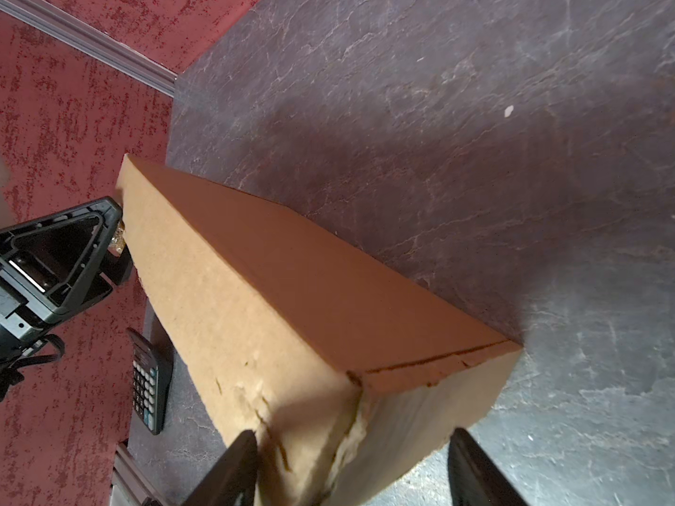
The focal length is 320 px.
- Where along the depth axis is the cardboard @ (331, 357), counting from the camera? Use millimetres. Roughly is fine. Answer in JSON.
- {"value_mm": 88}
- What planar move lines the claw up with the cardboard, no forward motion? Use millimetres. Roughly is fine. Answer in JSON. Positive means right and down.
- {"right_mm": -4, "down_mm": -27}
